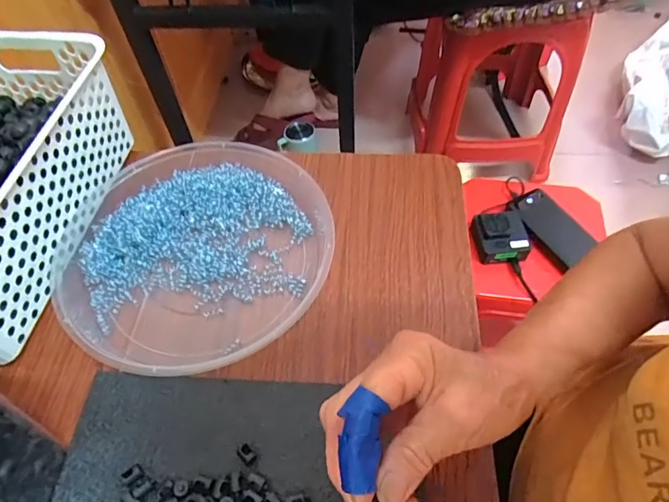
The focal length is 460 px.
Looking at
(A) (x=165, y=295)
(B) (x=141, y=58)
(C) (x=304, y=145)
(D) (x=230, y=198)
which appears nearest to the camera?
(A) (x=165, y=295)

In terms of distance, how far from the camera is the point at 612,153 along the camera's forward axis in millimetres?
1195

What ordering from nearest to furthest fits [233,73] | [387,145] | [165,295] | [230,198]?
1. [165,295]
2. [230,198]
3. [387,145]
4. [233,73]

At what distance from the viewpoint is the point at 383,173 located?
0.474 m

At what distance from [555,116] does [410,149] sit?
1.283 feet

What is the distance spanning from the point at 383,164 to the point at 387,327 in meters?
0.185

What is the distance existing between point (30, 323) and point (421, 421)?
1.082 feet

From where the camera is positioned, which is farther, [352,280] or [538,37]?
[538,37]

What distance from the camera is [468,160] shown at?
1.077m

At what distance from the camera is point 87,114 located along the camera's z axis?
41.6 cm

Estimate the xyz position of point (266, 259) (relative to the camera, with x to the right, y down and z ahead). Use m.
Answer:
(-0.061, 0.008, 0.412)

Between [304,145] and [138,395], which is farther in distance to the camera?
[304,145]

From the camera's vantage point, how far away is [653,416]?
0.262 meters

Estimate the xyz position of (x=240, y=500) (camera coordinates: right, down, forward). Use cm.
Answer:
(-6.1, 16.1, 29.2)

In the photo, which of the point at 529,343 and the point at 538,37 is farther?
the point at 538,37

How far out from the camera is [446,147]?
106.1 centimetres

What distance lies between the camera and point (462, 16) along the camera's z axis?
0.830 m

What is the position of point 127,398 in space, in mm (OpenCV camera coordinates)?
(-156, 112, 341)

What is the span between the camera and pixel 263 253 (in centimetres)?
41.6

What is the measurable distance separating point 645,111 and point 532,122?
29.4 centimetres

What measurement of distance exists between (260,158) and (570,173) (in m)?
0.983

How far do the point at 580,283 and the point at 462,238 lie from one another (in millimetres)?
120

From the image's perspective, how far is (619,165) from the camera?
1.172 metres
